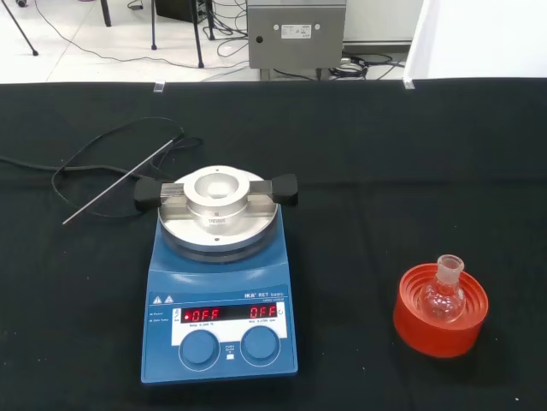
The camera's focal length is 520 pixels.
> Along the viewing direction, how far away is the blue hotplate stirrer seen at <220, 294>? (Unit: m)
The blue hotplate stirrer seen at <220, 294> is at a depth of 0.57 m.
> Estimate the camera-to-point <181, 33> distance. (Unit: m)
From where the picture was taken, point <181, 33> is about 3.06 m away.
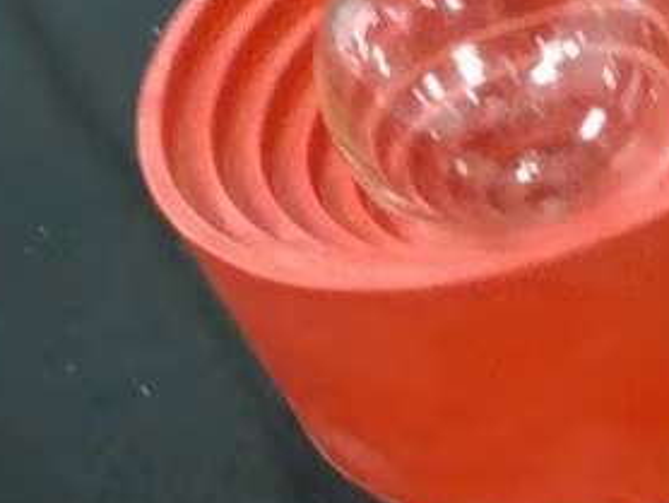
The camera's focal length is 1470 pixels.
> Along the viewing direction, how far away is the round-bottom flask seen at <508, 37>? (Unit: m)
The round-bottom flask seen at <508, 37> is at a depth of 0.18 m.
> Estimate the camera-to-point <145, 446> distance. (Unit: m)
From where the picture was taken, point <145, 446> is about 0.22 m away.
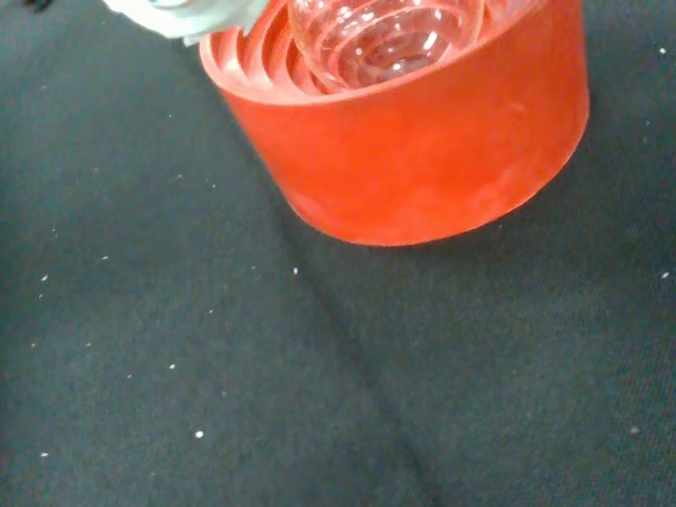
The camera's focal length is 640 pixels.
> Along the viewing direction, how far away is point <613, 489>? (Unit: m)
Point <613, 489> is at a depth of 0.12 m.
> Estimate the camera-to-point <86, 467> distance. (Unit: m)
From where the picture was taken, point <86, 467> is about 0.16 m away.
